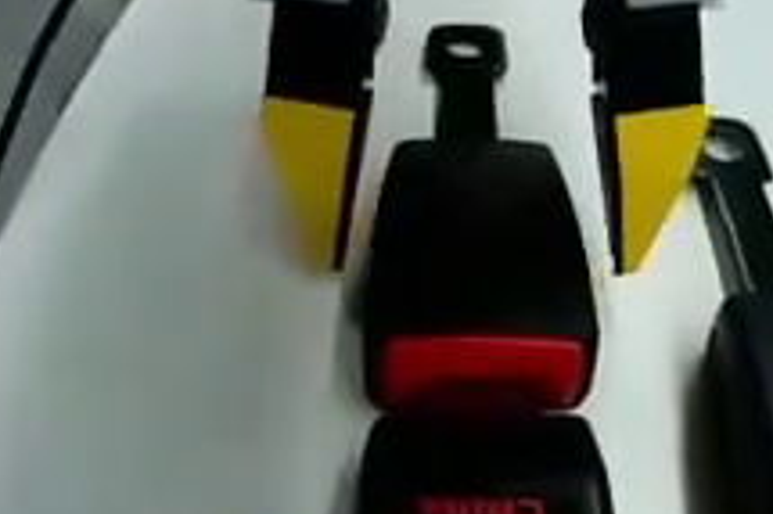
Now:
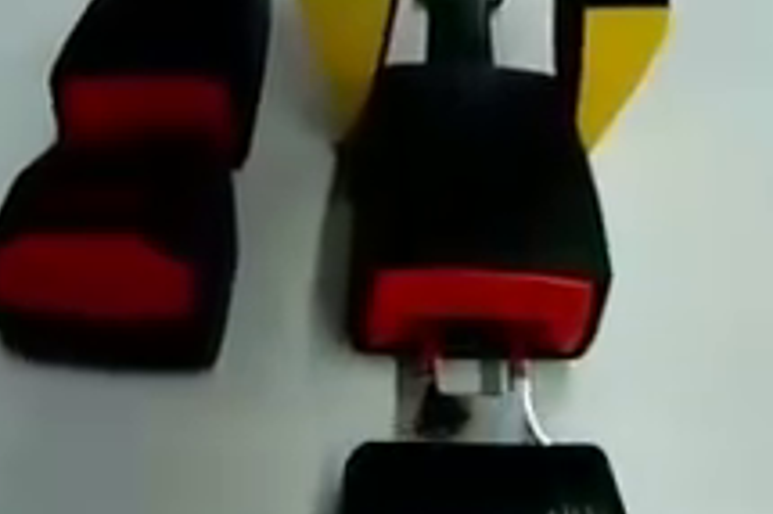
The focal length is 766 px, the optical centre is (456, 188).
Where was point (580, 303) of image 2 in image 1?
moved
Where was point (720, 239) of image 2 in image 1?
out of view
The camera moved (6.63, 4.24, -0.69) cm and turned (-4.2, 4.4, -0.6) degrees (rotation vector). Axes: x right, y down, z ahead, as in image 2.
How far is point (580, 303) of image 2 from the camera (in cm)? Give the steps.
Same point in image 1: it moved, so can't triangulate
Depth: about 14.6 cm
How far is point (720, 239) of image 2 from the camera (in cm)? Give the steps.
Same point in image 1: out of view, so can't triangulate
Depth: about 19.0 cm
